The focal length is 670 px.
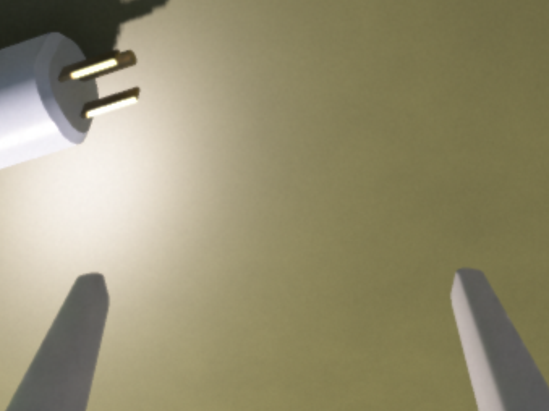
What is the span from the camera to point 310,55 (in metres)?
0.215

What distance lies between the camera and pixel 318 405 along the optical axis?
0.339 meters

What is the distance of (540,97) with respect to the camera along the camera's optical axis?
8.94 inches

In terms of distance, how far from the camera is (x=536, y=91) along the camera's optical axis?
0.739ft

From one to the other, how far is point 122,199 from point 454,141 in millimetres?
123

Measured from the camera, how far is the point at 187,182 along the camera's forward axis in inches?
9.69

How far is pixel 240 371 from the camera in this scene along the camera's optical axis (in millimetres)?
319

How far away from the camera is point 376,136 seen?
0.235m

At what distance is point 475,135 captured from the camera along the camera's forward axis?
9.30 inches

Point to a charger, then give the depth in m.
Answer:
[17, 104], 0.182 m

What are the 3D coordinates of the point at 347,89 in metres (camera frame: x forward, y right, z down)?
(0.223, 0.024, -0.038)

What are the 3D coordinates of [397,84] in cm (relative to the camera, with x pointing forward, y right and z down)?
(22.2, 4.1, -4.0)
